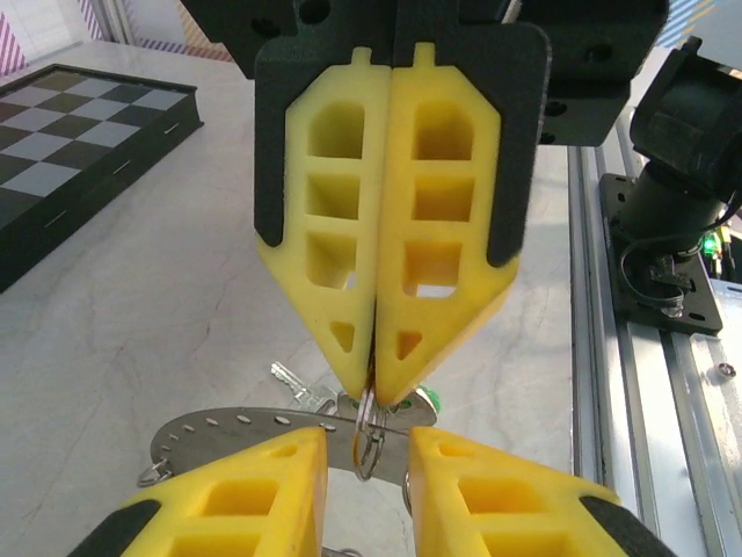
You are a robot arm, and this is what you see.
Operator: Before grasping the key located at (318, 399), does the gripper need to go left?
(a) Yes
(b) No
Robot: a
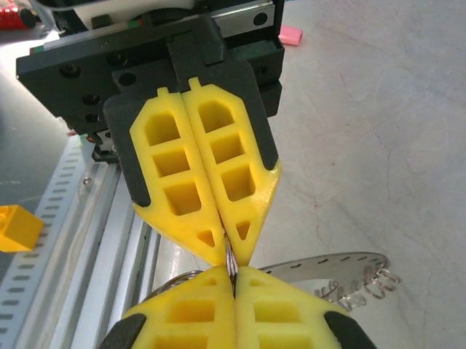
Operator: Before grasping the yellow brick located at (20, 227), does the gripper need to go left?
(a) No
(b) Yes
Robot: b
